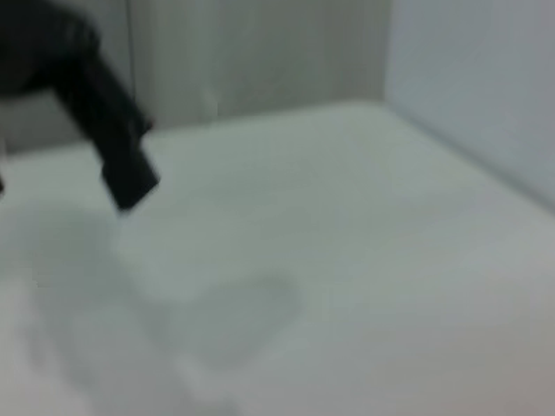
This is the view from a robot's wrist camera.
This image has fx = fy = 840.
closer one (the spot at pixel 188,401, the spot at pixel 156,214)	spot at pixel 188,401
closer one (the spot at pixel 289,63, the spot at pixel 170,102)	spot at pixel 289,63
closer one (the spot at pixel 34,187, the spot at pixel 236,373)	spot at pixel 236,373
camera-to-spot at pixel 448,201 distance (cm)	65.5
